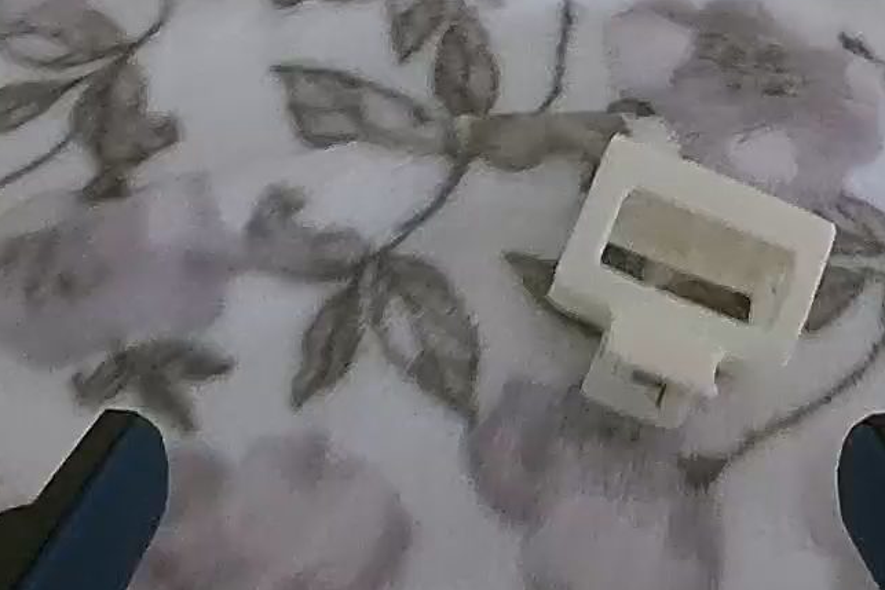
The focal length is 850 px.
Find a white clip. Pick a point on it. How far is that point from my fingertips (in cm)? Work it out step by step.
Where the fingertips would meet: pixel (495, 404), depth ~ 13.1 cm
White clip: pixel (695, 272), depth ~ 18.1 cm
Ahead = object depth - fingertip depth = 18.1 - 13.1 = 5.0 cm
Right of the fingertips ~ 4.4 cm
Down from the fingertips ~ -1.5 cm
Straight-line distance = sqrt(ahead**2 + right**2 + down**2) = sqrt(5.0**2 + 4.4**2 + (-1.5)**2) = 6.8 cm
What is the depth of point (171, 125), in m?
0.199
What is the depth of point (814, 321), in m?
0.185
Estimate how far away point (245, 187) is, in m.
0.184
